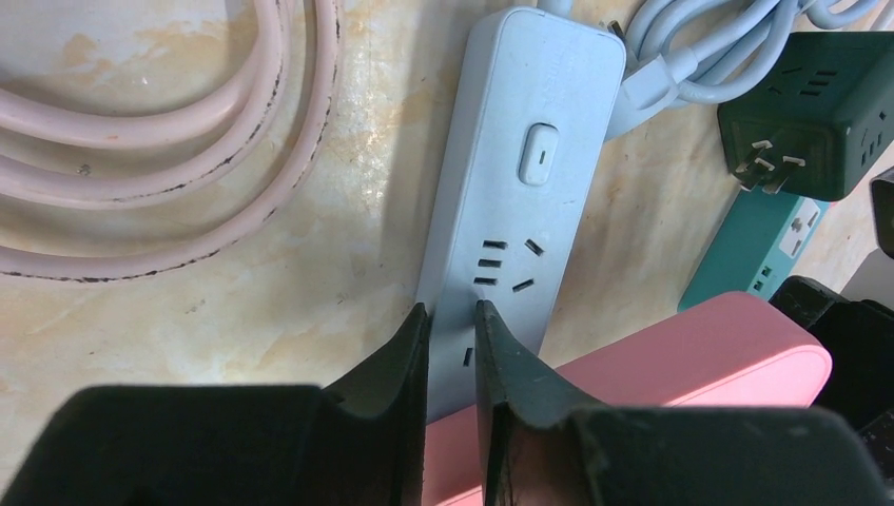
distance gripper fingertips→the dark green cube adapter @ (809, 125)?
18.2 centimetres.

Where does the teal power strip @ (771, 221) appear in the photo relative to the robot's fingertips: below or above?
Above.

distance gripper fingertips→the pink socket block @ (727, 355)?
8.2 centimetres.

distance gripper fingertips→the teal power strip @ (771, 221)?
21.5 centimetres.

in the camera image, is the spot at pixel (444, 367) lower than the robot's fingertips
Yes.

